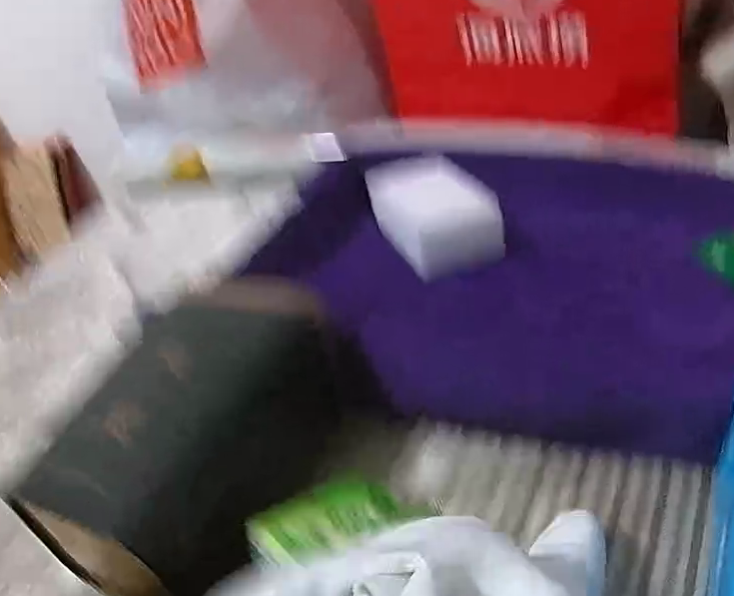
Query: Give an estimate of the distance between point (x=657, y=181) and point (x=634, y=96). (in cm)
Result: Estimated: 10.6 centimetres.
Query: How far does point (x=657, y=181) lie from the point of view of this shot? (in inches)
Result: Roughly 13.6 inches from the viewpoint.
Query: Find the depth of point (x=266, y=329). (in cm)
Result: Roughly 22.5 centimetres from the viewpoint.
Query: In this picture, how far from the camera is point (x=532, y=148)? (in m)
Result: Approximately 0.381 metres.
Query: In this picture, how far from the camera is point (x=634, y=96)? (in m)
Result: It's 0.414 metres away.
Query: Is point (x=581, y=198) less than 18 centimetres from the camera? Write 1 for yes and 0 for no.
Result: 0
